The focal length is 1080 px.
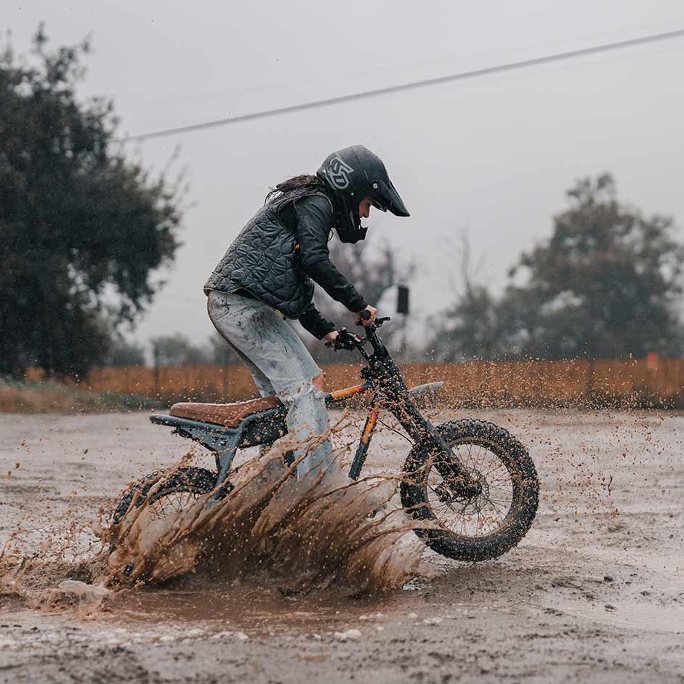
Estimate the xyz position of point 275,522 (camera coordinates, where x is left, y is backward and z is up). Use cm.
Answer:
(34, -541, -90)

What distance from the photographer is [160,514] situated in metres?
5.53

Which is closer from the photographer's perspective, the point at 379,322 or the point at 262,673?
the point at 262,673

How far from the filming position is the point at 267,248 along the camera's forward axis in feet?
18.2

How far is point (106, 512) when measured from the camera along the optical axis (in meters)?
5.67

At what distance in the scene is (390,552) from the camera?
18.0ft

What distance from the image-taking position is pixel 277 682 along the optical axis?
12.0 feet

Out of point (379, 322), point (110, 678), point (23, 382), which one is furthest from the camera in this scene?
point (23, 382)

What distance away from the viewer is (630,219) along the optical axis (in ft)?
180

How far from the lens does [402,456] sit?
258 inches

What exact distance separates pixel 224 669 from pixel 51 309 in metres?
29.1

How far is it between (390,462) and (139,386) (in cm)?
2667

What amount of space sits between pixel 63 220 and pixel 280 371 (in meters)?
28.2

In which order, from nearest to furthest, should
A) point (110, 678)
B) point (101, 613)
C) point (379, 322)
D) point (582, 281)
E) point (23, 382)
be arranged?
point (110, 678) < point (101, 613) < point (379, 322) < point (23, 382) < point (582, 281)

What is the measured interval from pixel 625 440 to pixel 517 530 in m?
10.3

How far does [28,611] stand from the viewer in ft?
16.4

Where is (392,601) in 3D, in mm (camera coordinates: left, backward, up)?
(-243, -5223, -1258)

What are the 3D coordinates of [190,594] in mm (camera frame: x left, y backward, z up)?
(749, -5310, -1248)

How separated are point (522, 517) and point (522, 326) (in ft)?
157

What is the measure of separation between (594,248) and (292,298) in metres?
50.9

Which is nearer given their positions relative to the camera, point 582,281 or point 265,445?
point 265,445

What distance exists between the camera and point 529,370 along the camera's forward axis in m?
8.75

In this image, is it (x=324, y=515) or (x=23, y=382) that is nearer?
(x=324, y=515)
